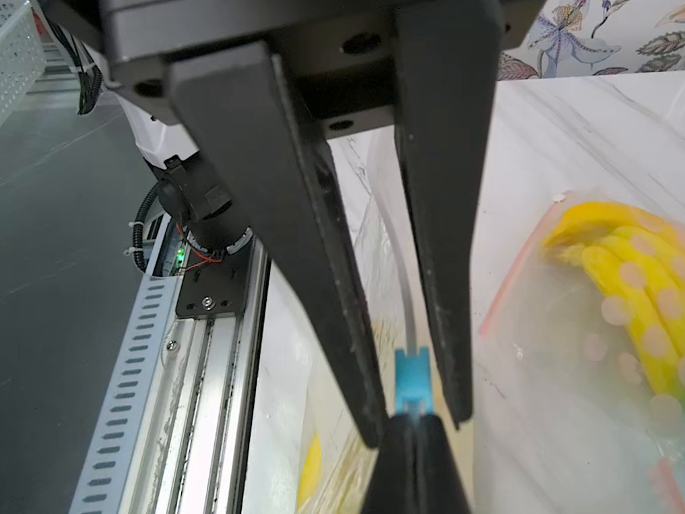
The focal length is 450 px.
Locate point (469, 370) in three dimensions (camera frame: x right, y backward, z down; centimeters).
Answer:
(3.0, -10.6, 2.4)

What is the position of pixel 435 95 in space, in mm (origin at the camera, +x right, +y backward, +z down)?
(17, -77, -27)

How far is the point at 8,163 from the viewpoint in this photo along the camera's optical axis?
0.690m

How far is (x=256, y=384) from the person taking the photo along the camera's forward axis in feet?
1.602

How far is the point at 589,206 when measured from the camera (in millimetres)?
470

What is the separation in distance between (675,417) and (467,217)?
44.1 cm

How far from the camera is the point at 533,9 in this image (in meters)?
0.090

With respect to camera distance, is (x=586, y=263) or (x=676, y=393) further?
(x=586, y=263)

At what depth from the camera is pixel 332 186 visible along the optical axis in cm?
9.0

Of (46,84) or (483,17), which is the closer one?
(483,17)

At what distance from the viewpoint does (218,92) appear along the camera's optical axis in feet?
0.249

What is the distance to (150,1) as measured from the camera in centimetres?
7.7

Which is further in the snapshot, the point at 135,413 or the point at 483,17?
the point at 135,413

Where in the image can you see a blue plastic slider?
(411,380)

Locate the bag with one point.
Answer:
(613,336)

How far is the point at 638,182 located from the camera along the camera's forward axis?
21.33 inches

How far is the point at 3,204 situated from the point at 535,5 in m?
0.727

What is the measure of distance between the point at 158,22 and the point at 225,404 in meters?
0.435

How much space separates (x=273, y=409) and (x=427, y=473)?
1.293ft
